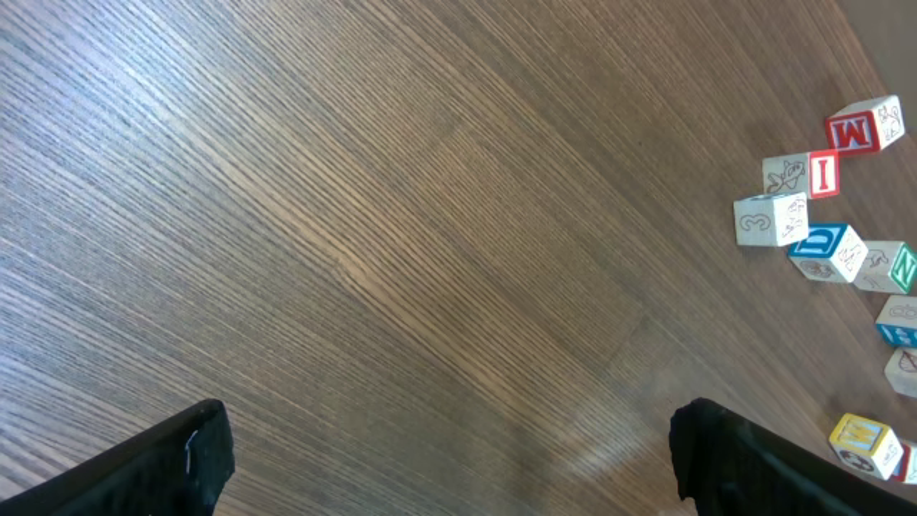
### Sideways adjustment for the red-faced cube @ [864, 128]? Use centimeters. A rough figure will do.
Right 28 centimeters

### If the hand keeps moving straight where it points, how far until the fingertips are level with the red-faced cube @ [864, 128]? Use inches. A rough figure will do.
10 inches

